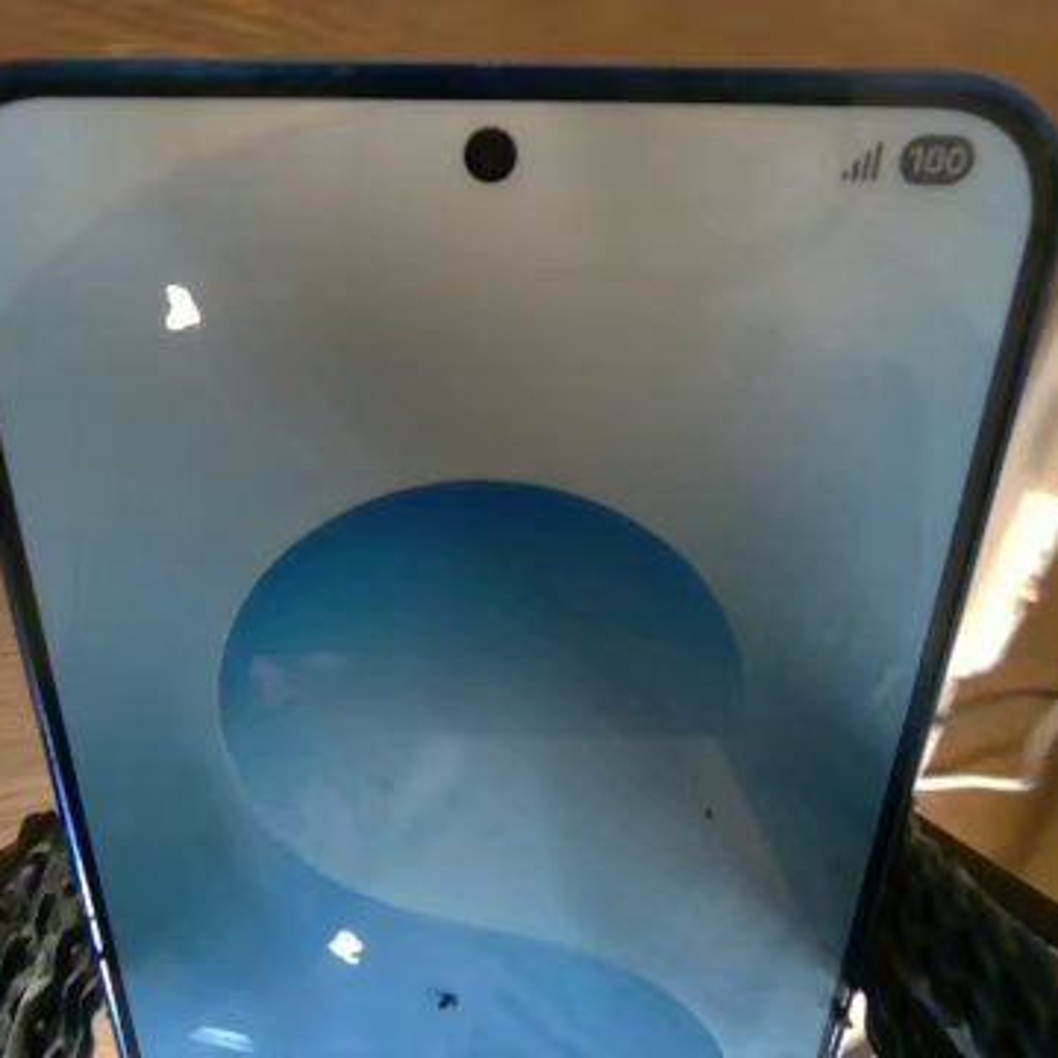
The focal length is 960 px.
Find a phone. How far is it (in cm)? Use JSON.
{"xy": [492, 365], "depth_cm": 6.6}
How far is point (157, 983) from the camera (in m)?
0.09
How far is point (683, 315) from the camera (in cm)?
6.5
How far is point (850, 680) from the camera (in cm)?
7.6
